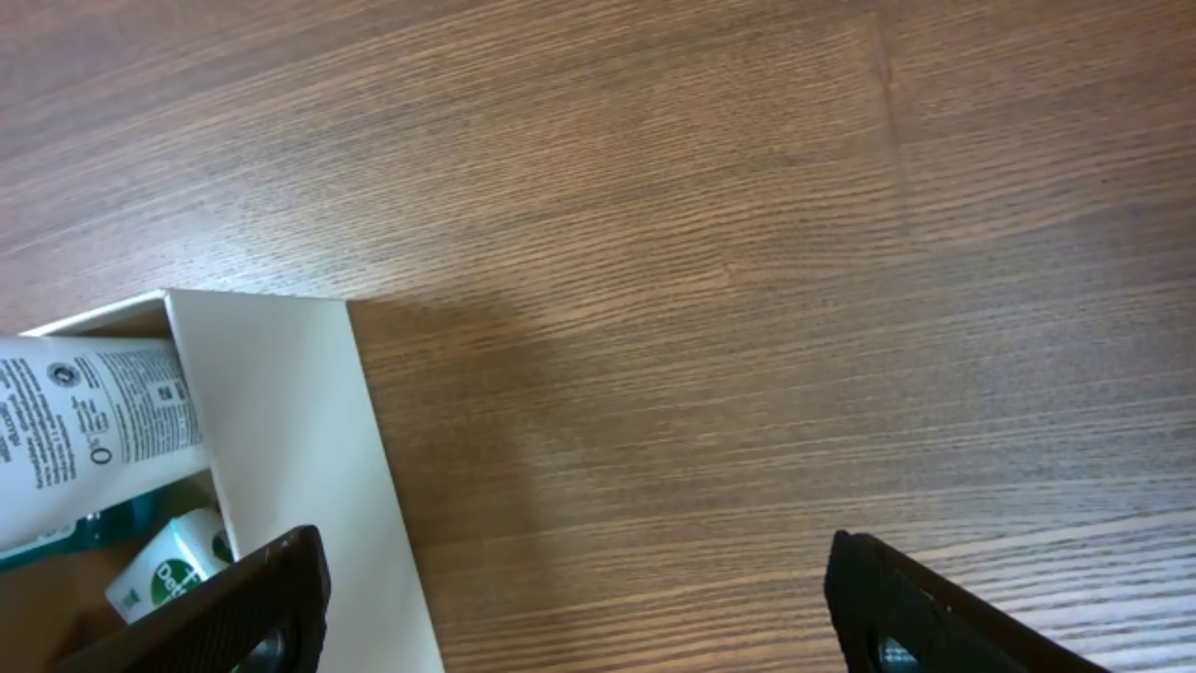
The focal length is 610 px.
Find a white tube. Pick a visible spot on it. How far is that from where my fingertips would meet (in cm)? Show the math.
Where the fingertips would meet: at (591, 557), depth ≈ 9.5 cm
White tube: at (98, 412), depth ≈ 17.6 cm
Ahead = object depth − fingertip depth = 17.6 − 9.5 = 8.1 cm
Right of the fingertips ≈ -14.5 cm
Down from the fingertips ≈ -1.2 cm
Distance = √(ahead² + right² + down²) = √(8.1² + (-14.5)² + (-1.2)²) = 16.7 cm
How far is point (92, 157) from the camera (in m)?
0.30
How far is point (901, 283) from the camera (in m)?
0.25
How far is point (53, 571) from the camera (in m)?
0.30
